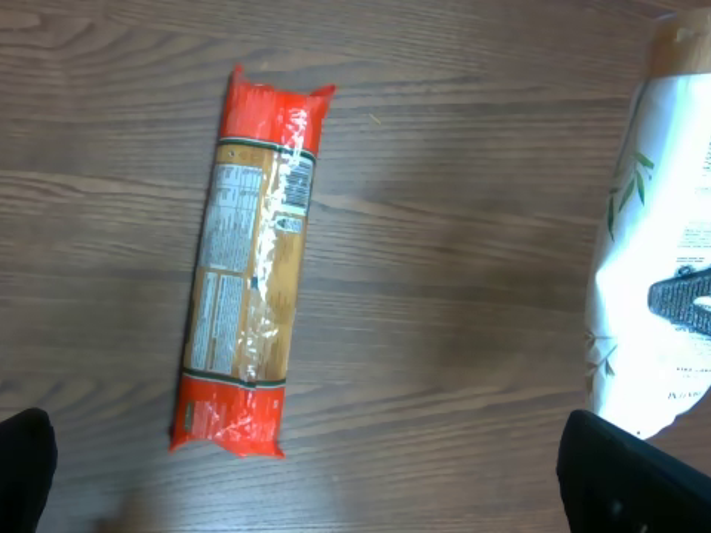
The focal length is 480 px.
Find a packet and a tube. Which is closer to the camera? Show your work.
Packet: pixel (251, 267), depth: about 36.1 cm
Tube: pixel (668, 267), depth: about 21.2 cm
Depths: 21.2 < 36.1
Closer: tube
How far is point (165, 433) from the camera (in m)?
0.390
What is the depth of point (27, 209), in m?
0.369
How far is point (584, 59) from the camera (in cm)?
45.5
